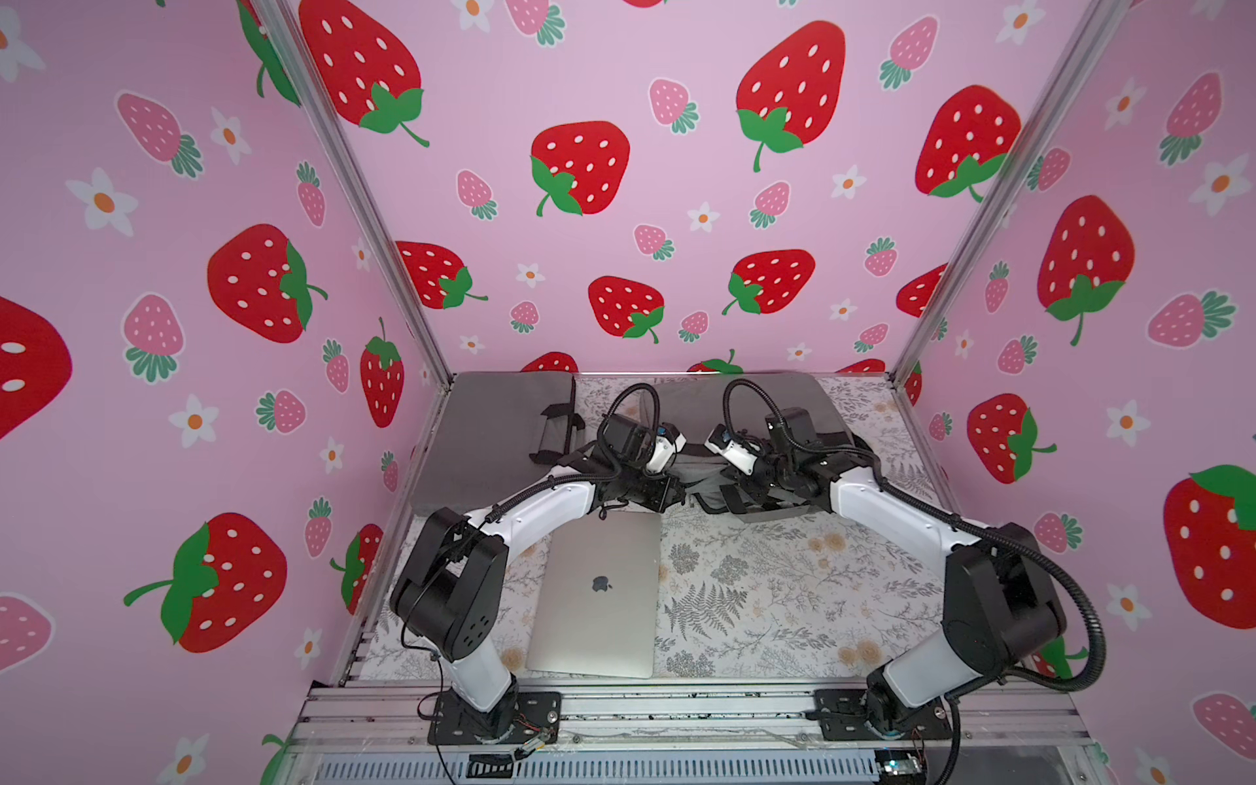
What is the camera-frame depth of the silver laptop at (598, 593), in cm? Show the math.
Physical size: about 22.4 cm
Opposite edges: (538, 590), (657, 596)
Size in the image = sqrt((657 - 538)^2 + (596 - 590)^2) = 119 px
Focal length: about 480 px
Depth = focal length * physical size / size in the image = 480 * 22.4 / 119 = 90.4 cm
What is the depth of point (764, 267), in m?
1.046
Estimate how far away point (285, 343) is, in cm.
73.6
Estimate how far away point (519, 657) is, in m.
0.818
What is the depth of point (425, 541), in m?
0.483
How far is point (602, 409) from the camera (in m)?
1.174
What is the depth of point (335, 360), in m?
0.844
